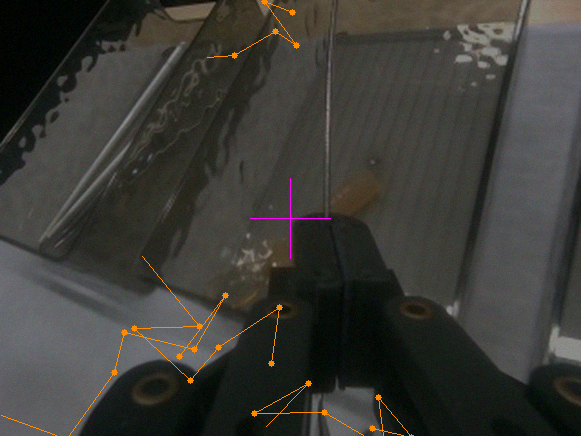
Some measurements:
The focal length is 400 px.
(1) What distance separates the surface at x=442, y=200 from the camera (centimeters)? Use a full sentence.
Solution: Seen from the camera, the surface at x=442, y=200 lies at a depth of 23.7 centimetres.
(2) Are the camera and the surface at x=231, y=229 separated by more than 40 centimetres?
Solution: no
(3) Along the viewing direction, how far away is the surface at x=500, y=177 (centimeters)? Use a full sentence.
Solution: The distance from the camera to the surface at x=500, y=177 is 23.2 centimetres.
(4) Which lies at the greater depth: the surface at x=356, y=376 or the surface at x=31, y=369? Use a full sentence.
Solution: Given the surface at x=356, y=376 and the surface at x=31, y=369, the farther one from the lens is the surface at x=31, y=369.
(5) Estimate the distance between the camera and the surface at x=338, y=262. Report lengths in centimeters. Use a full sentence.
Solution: The distance between the lens and the surface at x=338, y=262 is 8.7 centimetres.
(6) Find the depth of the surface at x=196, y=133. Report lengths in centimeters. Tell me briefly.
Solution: The surface at x=196, y=133 sits 29.8 centimetres from the camera.
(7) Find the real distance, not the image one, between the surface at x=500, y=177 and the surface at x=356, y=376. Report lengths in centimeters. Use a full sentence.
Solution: In the real scene, the surface at x=500, y=177 and the surface at x=356, y=376 are separated by 19.7 centimetres, point to point.
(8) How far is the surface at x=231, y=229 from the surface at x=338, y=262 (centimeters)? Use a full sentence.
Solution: The segment joining the surface at x=231, y=229 and the surface at x=338, y=262 has a length of 18.5 centimetres.
